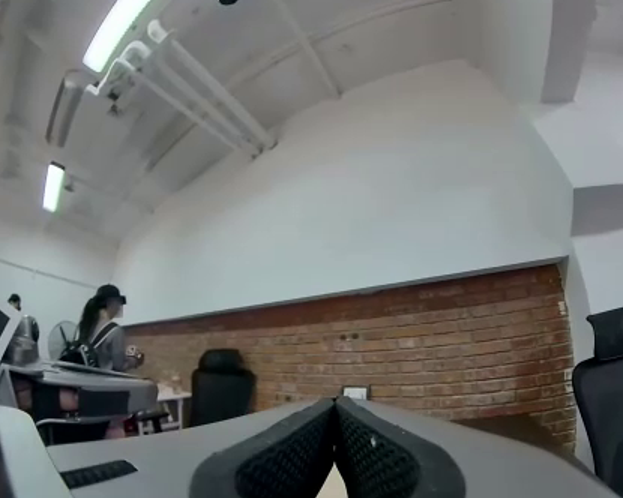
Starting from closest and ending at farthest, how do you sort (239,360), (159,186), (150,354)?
1. (239,360)
2. (150,354)
3. (159,186)

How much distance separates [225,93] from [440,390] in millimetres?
2252

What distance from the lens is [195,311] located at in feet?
5.63

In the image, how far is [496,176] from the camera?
0.89 m

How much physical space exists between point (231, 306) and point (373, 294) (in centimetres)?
95.6

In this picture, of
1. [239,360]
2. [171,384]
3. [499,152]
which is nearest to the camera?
[499,152]

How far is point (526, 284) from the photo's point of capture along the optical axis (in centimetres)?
76.1

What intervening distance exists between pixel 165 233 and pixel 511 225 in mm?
3194

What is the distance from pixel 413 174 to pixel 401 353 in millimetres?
926

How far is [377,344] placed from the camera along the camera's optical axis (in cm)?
103.0

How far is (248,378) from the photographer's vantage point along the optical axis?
1.31 m

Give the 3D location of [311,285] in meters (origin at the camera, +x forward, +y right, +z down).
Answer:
(1.206, -0.001, 0.197)

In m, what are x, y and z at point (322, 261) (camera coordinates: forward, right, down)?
(1.228, 0.057, 0.068)

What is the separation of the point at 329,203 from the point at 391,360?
3.092 feet

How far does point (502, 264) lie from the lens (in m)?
0.75

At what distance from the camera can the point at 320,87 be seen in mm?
1739

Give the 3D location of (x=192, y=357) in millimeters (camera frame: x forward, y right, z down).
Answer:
(1748, -1075, 921)

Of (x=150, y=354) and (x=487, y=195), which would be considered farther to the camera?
(x=150, y=354)

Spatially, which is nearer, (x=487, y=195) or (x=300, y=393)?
(x=487, y=195)

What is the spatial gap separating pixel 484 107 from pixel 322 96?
1.26 m

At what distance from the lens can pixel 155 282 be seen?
7.679ft

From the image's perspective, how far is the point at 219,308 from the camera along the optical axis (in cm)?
155.7

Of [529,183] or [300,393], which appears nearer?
[529,183]
